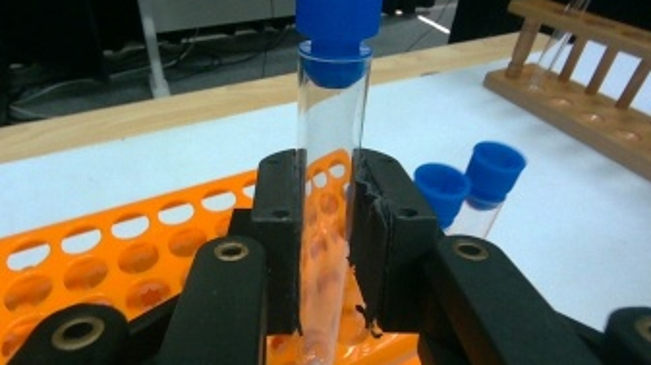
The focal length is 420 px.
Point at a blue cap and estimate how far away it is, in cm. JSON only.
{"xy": [443, 184], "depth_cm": 12.4}
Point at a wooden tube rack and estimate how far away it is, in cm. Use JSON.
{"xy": [634, 138], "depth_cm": 33.4}
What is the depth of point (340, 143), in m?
0.074
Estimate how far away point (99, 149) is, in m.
0.334
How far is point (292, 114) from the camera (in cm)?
38.0
